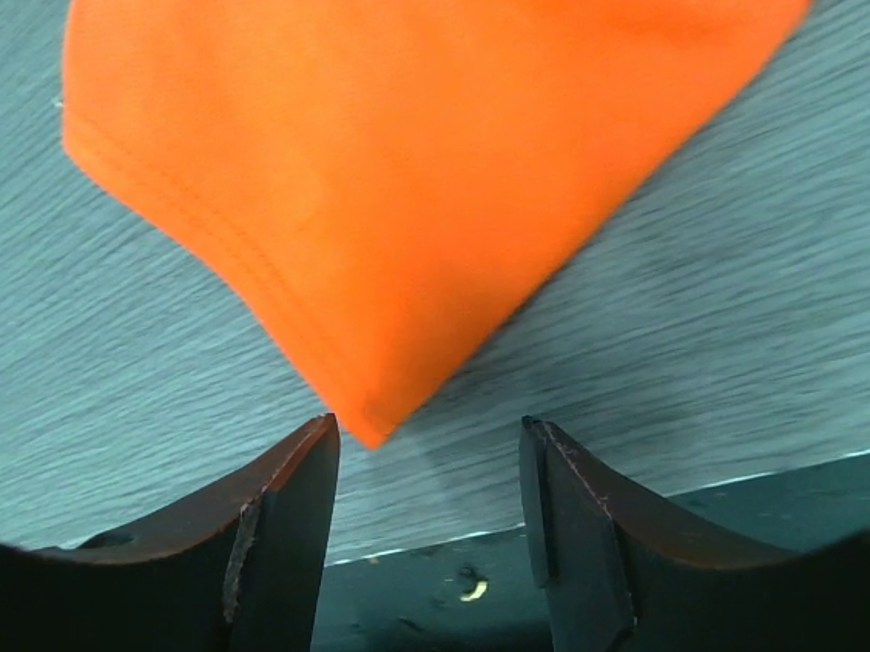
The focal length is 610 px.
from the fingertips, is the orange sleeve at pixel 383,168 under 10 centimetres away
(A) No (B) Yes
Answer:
(B)
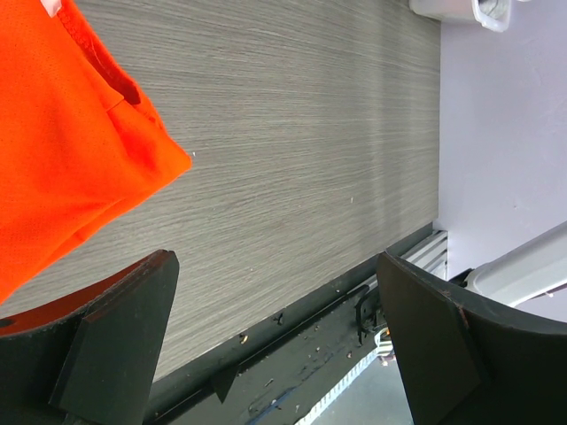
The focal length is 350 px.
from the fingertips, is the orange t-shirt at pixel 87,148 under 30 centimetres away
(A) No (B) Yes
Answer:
(B)
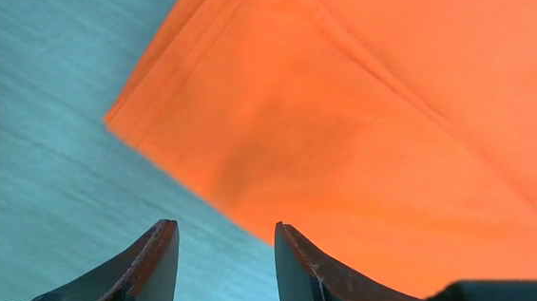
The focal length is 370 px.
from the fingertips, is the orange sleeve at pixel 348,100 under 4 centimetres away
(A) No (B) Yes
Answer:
(A)
